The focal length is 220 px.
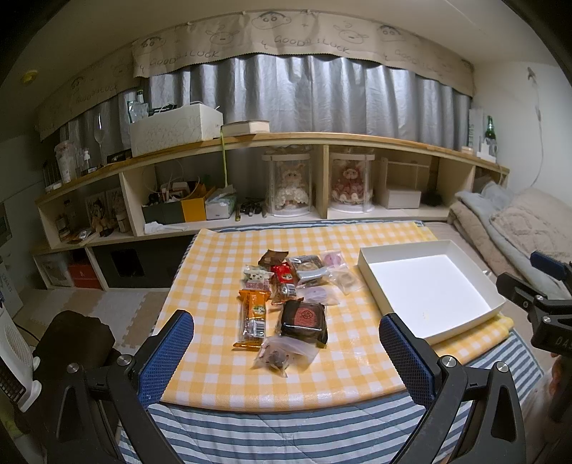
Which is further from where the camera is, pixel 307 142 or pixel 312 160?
pixel 312 160

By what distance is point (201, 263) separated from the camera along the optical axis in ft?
1.79

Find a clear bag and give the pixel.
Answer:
(282, 353)

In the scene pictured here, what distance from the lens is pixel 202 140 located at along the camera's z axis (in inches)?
26.16

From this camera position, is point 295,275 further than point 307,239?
No

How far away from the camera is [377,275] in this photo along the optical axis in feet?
1.73

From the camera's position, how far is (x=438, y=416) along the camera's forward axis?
0.04 metres

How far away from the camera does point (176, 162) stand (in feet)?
3.06

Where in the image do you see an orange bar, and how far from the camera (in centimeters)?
[252,314], 40.0 centimeters

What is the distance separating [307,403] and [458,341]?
0.30 metres

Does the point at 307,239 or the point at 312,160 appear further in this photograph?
the point at 312,160

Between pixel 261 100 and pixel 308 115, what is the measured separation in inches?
8.97

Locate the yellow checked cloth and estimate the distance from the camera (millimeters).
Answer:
[222, 357], 340 millimeters

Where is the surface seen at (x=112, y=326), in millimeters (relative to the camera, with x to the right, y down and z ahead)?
(-758, 335, 736)

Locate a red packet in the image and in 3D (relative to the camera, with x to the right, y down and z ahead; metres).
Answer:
(284, 273), at (-0.006, 0.056, 0.512)

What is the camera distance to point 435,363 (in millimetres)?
66

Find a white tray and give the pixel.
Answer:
[375,271]

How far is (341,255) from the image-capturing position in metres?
0.58

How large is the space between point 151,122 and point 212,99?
36.3 centimetres

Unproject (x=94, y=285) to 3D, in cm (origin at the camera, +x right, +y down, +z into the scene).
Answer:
(-109.1, 20.6, 94.8)

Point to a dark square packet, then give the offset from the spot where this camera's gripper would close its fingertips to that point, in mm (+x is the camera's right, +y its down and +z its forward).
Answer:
(304,318), offset (30, 88, 264)

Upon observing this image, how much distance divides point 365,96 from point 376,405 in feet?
3.82

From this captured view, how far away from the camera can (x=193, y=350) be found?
0.35m
